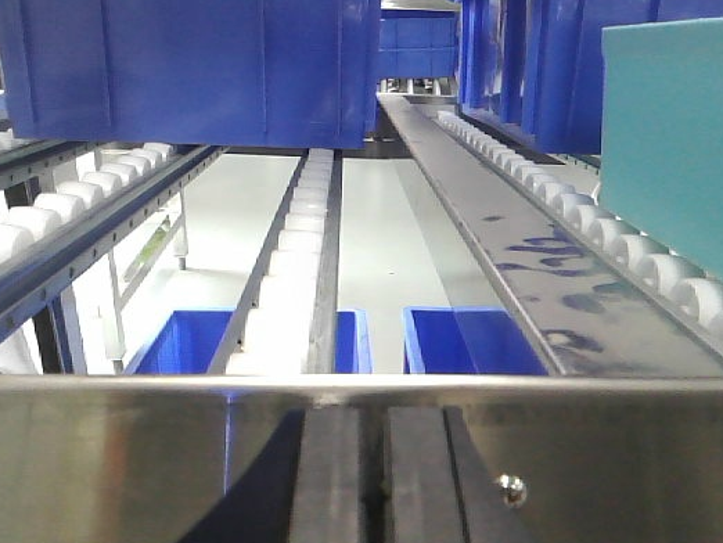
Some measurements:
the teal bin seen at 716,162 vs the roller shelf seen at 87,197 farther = the roller shelf
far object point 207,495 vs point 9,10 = point 9,10
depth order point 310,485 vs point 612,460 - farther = point 612,460
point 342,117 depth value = 62.6 centimeters
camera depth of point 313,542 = 8.2 centimeters
